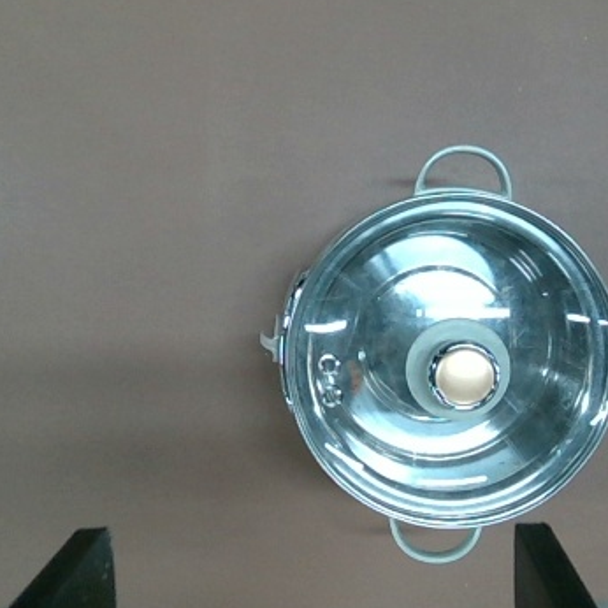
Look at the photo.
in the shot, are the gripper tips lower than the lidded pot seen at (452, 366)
Yes.
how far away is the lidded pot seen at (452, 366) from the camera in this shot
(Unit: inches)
16.9 inches.
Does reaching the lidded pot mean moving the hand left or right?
Right.
